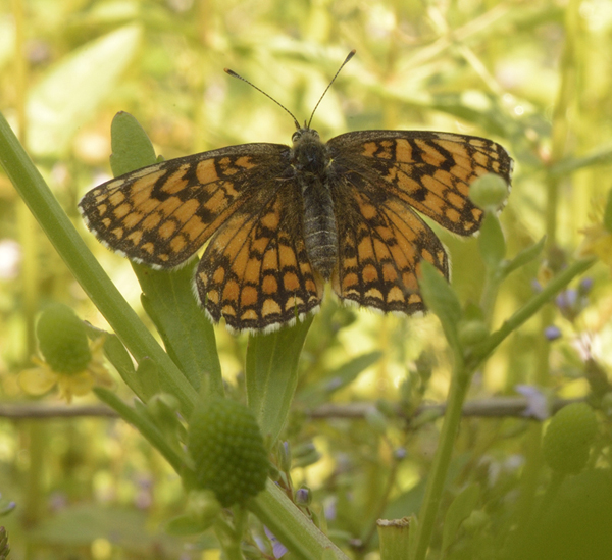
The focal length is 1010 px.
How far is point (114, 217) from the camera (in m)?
0.141
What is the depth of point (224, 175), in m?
0.155
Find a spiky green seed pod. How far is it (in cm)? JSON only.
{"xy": [227, 451], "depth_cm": 8.5}
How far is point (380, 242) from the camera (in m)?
0.154
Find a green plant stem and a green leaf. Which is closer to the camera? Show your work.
Green plant stem: at (442, 457), depth ~ 8.7 cm
Green leaf: at (165, 284), depth ~ 11.2 cm
Compare the depths: 8.7 < 11.2
Answer: green plant stem
